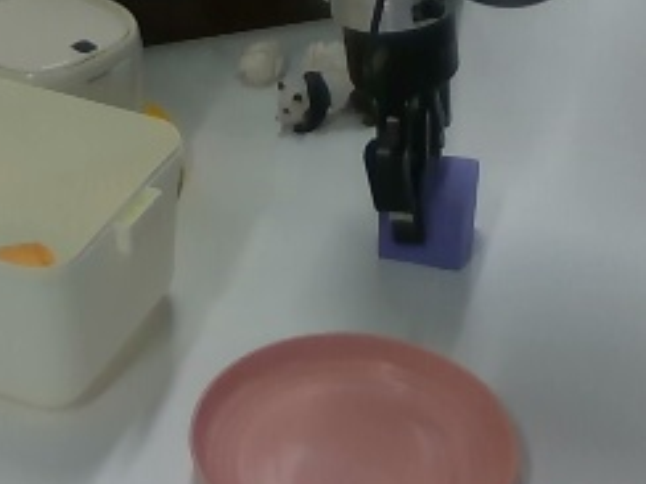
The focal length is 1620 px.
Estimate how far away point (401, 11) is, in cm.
102.8
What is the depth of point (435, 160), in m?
1.173
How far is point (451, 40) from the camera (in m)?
1.067
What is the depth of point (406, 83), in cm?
106.5
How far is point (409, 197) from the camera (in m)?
1.090
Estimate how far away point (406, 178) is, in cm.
108.0
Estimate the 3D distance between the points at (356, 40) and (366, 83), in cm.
3.2
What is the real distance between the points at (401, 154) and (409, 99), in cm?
3.8
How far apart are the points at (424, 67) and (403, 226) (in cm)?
12.5
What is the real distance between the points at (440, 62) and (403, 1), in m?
0.062
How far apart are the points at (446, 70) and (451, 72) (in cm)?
0.7
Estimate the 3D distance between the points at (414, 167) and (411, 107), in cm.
4.7
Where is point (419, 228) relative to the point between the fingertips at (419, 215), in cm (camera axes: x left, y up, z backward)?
0.8, -1.0, 3.7
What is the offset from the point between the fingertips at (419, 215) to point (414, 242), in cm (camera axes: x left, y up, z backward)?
1.1, -1.9, 3.6
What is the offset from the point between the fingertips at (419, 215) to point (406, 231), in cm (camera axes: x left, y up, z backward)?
1.8, -1.1, 4.0
